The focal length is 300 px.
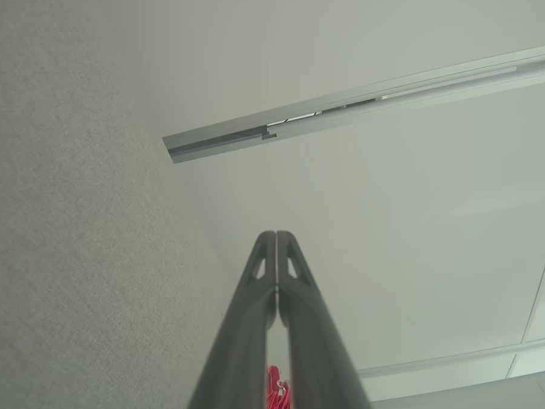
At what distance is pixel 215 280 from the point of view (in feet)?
1.45

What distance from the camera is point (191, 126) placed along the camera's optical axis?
628 millimetres

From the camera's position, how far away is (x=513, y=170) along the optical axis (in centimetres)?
64.8

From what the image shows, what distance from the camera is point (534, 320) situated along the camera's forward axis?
88.8cm

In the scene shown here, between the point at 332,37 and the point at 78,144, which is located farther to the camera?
the point at 332,37

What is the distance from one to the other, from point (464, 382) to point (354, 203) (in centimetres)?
87.8

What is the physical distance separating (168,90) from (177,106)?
0.118 feet

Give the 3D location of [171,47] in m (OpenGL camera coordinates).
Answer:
(-0.189, 0.291, -0.542)

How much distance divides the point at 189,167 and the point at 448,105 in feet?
1.90

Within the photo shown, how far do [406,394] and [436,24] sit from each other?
120.8 cm

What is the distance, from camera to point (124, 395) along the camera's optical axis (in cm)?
20.7

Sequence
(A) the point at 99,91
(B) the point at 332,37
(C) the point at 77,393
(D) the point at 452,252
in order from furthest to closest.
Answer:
(D) the point at 452,252 → (B) the point at 332,37 → (A) the point at 99,91 → (C) the point at 77,393

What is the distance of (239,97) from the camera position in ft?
1.95

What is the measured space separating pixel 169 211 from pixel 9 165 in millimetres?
184

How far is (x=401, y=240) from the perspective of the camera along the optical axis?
0.77 m

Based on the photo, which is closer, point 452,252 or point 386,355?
point 452,252

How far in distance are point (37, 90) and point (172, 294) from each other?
206 mm

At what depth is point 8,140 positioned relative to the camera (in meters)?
0.16

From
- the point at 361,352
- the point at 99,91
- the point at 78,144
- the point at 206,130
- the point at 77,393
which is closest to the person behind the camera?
the point at 77,393

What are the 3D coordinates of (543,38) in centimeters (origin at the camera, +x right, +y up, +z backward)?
(50.6, 31.0, -51.0)

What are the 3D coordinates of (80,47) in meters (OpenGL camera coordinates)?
(-0.159, 0.130, -0.240)

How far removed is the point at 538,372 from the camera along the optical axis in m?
1.01

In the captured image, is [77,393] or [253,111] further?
[253,111]
